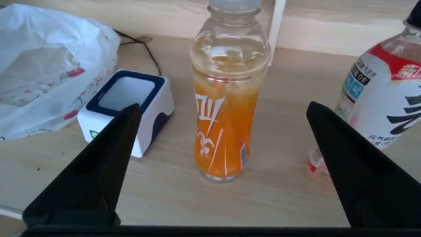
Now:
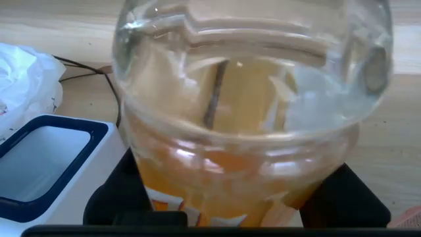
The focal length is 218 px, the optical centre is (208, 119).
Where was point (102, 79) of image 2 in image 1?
[141, 47]
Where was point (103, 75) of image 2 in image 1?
[142, 44]
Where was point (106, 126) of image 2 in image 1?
[163, 78]
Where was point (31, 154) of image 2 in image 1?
[122, 91]
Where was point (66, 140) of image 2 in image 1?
[140, 85]
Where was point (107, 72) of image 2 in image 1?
[145, 41]
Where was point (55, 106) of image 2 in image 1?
[115, 66]
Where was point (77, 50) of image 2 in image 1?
[120, 21]
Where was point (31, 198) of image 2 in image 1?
hidden
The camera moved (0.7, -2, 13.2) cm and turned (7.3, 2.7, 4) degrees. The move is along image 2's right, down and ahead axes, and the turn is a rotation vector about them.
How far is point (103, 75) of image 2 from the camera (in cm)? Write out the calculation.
Same point in image 1: (142, 44)
Lens distortion: small
Corrected for the turn = (142, 44) rotated by (-7.3, -2.7, -4) degrees = (129, 78)
Disparity in x = 129 - 103 = 26 px
Pixels from centre = 129 - 208 = -79 px
Depth = (focal length × move right - pixels from centre × move ahead) / disparity = (218 × 0.7 - (-79) × 13.2) / 26 = (152.6 - (-1042.8)) / 26 = 1195.4 / 26 = 46.0 cm
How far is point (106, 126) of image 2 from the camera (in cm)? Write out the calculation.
Same point in image 1: (163, 78)
Lens distortion: small
Corrected for the turn = (163, 78) rotated by (-7.3, -2.7, -4) degrees = (151, 109)
Disparity in x = 151 - 106 = 45 px
Pixels from centre = 151 - 208 = -57 px
Depth = (focal length × move right - pixels from centre × move ahead) / disparity = (218 × 0.7 - (-57) × 13.2) / 45 = (152.6 - (-752.4)) / 45 = 905 / 45 = 20.1 cm
